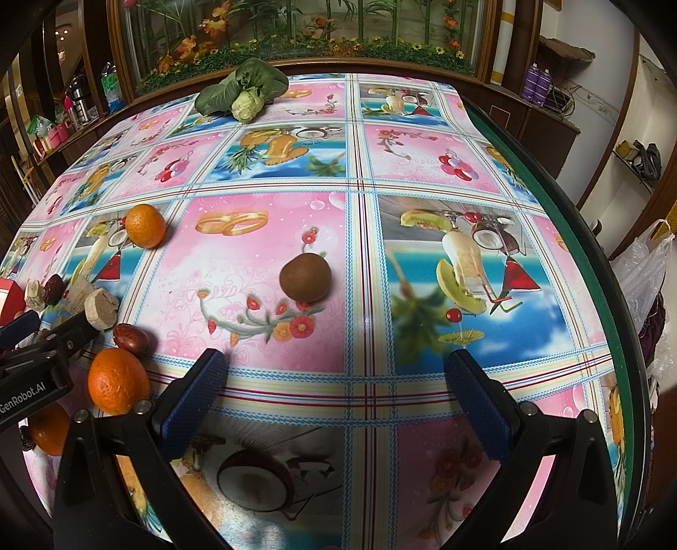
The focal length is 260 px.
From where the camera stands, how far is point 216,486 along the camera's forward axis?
2.97 inches

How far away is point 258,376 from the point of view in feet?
0.354

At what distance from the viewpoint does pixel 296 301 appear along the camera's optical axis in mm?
130

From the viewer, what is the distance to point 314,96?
32.3 centimetres

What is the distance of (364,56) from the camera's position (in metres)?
0.816

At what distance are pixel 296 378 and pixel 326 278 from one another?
0.047 metres

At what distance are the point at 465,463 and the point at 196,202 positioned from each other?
23.9 cm

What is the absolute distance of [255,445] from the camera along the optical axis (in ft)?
0.293

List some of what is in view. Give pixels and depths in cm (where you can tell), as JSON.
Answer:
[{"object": "plastic bag", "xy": [642, 270]}, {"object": "orange", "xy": [118, 380]}, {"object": "brown round fruit", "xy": [306, 276], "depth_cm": 11.7}]

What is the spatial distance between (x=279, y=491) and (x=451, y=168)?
269 millimetres

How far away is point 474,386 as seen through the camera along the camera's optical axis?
8.0 cm

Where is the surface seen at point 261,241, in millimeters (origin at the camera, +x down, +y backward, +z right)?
(-23, -154, -45)

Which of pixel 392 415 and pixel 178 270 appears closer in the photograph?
pixel 392 415

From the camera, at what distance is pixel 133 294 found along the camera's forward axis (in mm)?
130

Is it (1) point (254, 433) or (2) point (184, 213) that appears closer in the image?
(1) point (254, 433)

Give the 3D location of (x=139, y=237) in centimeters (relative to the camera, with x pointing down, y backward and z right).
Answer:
(-2.7, -13.3, -12.8)

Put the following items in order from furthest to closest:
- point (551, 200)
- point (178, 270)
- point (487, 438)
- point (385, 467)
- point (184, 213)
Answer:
point (551, 200) → point (184, 213) → point (178, 270) → point (385, 467) → point (487, 438)

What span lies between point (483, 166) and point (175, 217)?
293 millimetres
